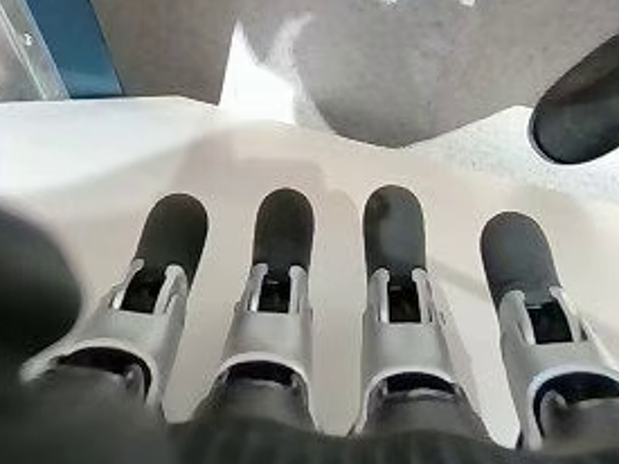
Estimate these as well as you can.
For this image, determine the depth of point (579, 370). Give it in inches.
3.6 in

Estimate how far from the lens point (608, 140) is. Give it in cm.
49.0 cm

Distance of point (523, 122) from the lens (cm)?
53.5 cm

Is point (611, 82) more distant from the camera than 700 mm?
no

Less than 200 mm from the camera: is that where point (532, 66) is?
no

